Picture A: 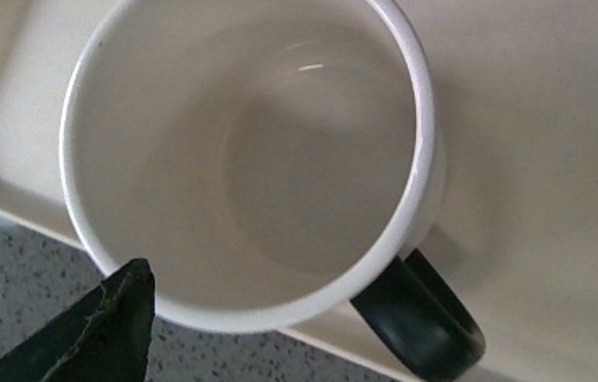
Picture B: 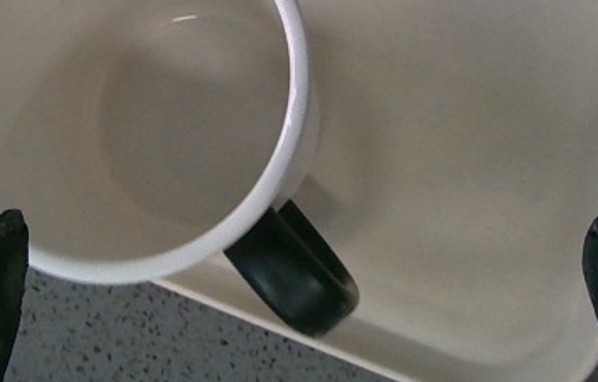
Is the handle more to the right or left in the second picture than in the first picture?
left

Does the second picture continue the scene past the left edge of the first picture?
no

